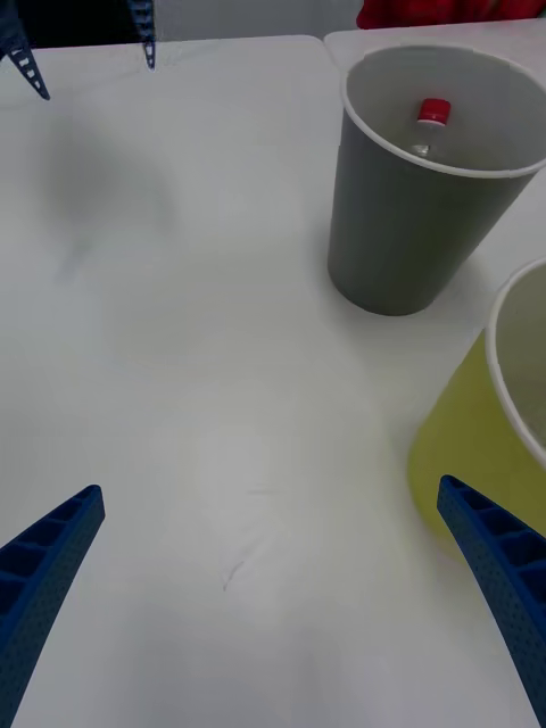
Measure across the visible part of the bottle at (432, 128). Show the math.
Physical span: about 3.4 cm
Edge pixels: (414, 125), (443, 131)
Span in pixels = sqrt((443 - 414)^2 + (131 - 125)^2) = 30 px
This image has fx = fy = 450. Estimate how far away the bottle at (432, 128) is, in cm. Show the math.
Distance = focal length * physical span / span in pixels = 450 * 3.4 / 30 = 51.0 cm
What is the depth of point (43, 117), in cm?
67.0
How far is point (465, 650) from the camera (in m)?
0.378
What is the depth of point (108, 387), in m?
0.463
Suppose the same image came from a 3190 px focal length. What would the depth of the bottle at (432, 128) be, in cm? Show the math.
Distance = focal length * physical span / span in pixels = 3190 * 3.4 / 30 = 361.5 cm
